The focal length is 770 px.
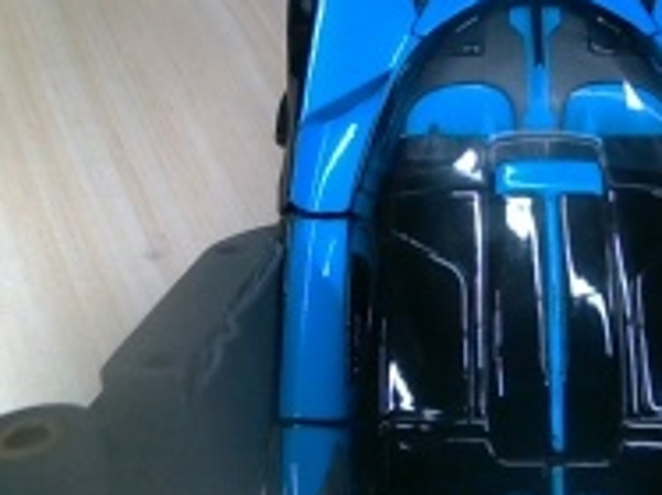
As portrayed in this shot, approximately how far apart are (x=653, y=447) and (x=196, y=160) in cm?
13.0

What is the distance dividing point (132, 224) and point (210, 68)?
43mm

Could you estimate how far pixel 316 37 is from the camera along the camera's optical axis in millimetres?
90

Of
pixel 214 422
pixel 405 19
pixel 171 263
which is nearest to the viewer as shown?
pixel 214 422

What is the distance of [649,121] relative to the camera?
0.08m

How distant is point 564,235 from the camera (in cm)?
7.7

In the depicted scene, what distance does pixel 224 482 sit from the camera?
0.07 m

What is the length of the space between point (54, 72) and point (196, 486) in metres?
0.15

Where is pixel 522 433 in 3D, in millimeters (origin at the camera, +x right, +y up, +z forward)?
(19, -19, 76)

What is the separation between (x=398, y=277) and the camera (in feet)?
0.27

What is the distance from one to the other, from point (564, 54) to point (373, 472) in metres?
0.05

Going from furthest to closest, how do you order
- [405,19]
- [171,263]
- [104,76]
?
[104,76] > [171,263] > [405,19]

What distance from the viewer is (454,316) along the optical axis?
0.259ft

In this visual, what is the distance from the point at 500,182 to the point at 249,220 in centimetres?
9.9

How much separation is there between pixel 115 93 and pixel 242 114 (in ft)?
0.10

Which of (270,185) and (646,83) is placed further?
(270,185)

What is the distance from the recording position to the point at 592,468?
0.07 metres

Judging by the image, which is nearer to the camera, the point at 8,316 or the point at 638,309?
the point at 638,309

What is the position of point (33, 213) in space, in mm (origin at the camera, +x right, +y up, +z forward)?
(-64, 8, 183)

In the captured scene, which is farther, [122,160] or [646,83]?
[122,160]

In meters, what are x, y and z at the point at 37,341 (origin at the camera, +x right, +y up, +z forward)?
(-0.059, -0.019, 0.171)

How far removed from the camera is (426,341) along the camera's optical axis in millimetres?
80

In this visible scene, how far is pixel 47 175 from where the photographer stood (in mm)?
187
